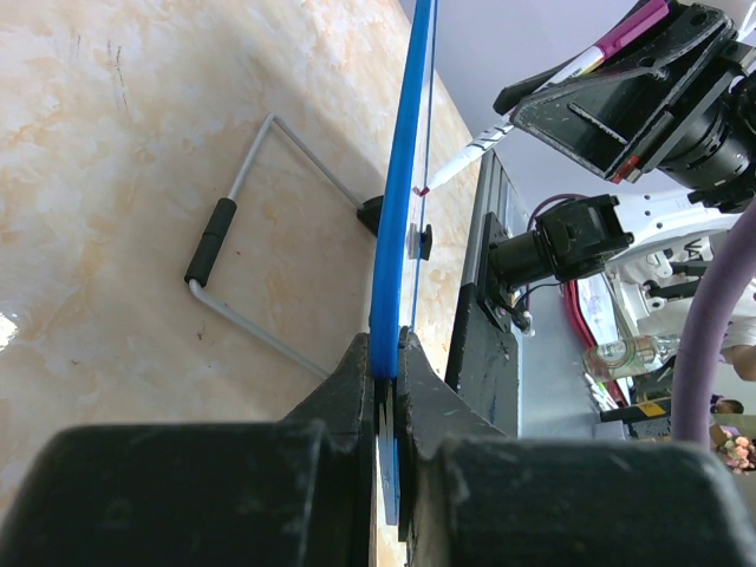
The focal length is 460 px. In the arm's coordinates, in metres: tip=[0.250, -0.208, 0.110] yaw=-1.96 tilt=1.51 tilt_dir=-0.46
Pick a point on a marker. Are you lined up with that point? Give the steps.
Marker: at (584, 62)
Going straight down, the gripper lands at: (204, 409)
Gap right in the picture ≈ 0.074 m
Gap up in the picture ≈ 0.181 m
Picture right, in the arm's axes = (cos(yaw), sin(yaw)) = (cos(-1.96), sin(-1.96)) = (-0.379, -0.925)
Picture up, in the arm's axes = (-sin(yaw), cos(yaw)) = (0.925, -0.379)
Move = gap right * picture right + gap up * picture up = 0.074 * (-0.379, -0.925) + 0.181 * (0.925, -0.379) = (0.139, -0.137) m
New position = tip + move = (0.250, -0.208) + (0.139, -0.137) = (0.389, -0.345) m
Distance to move = sqrt(0.139^2 + (-0.137)^2) = 0.195 m
Lined up (within 0.02 m)? 0.195 >= 0.02, so no
